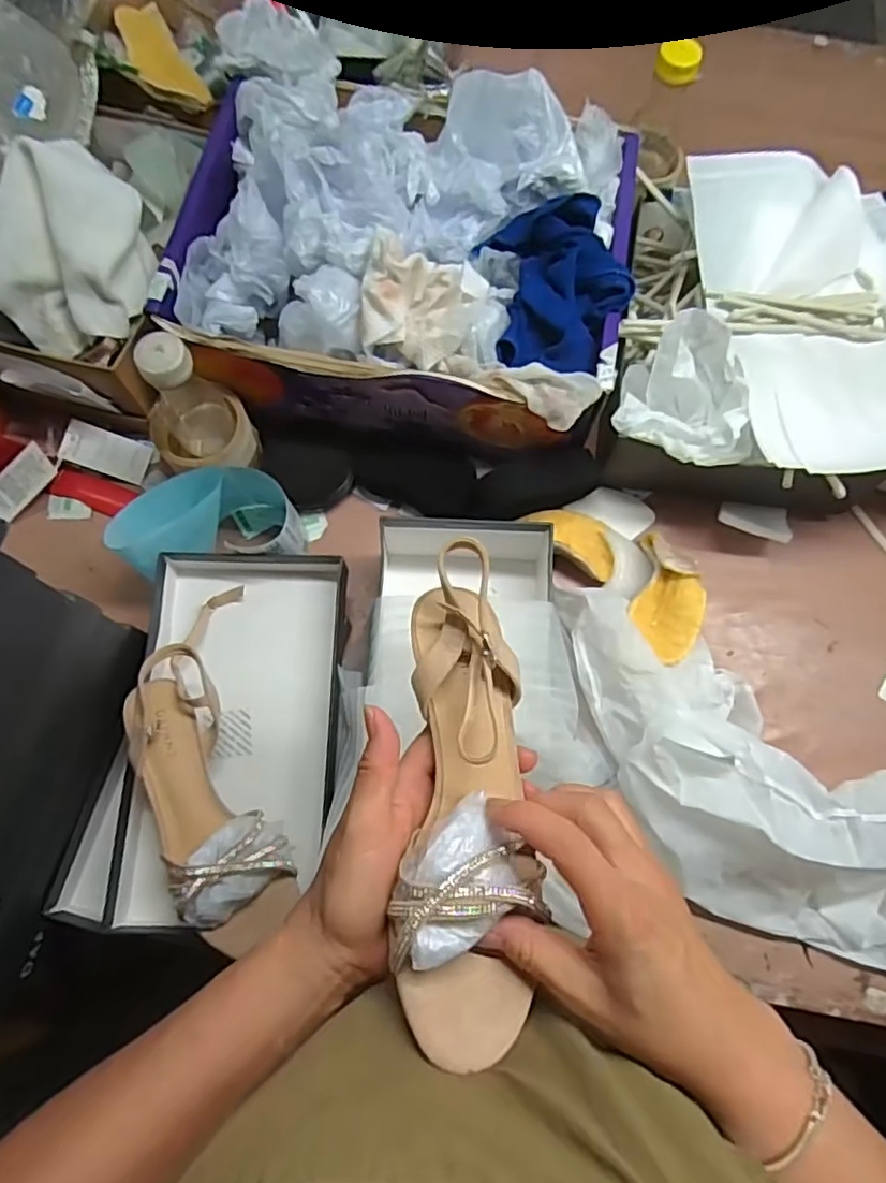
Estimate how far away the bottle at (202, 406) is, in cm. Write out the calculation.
Opposite edges: (167, 331), (197, 468)
Actual size ≈ 12.5 cm
Apparent size = √((197 - 167)² + (468 - 331)²) = 140 px
Focal length ≈ 650 px
Distance = focal length × actual size / apparent size = 650 × 12.5 / 140 = 58.0 cm
